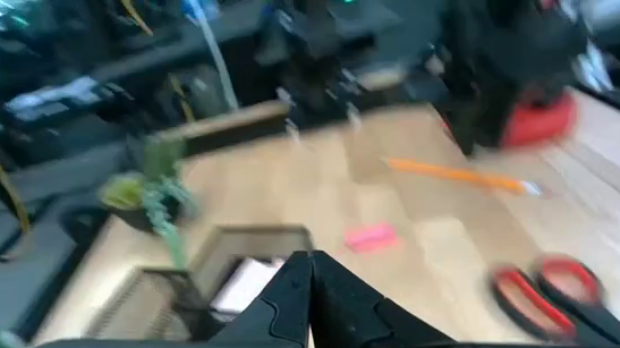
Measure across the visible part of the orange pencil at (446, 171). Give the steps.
Real span ≈ 17.6 cm
Opposite edges: (386, 160), (542, 190)
Span in pixels = √((542 − 386)² + (190 − 160)²) = 159 px
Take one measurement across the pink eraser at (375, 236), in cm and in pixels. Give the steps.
Real span ≈ 5.3 cm
Opposite edges: (346, 243), (396, 232)
Span in pixels = √((396 − 346)² + (243 − 232)²) = 51 px
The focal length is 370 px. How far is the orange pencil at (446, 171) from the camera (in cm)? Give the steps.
Depth = focal length × real span ÷ span in pixels = 370 × 17.6 ÷ 159 = 41.0 cm
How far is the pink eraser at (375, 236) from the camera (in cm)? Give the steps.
Depth = focal length × real span ÷ span in pixels = 370 × 5.3 ÷ 51 = 38.5 cm
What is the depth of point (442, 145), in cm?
48.2
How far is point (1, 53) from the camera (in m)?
3.112
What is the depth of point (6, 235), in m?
2.573
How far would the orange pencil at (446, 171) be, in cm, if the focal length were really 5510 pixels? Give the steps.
Depth = focal length × real span ÷ span in pixels = 5510 × 17.6 ÷ 159 = 609.9 cm
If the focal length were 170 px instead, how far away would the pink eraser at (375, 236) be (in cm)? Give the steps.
Depth = focal length × real span ÷ span in pixels = 170 × 5.3 ÷ 51 = 17.7 cm
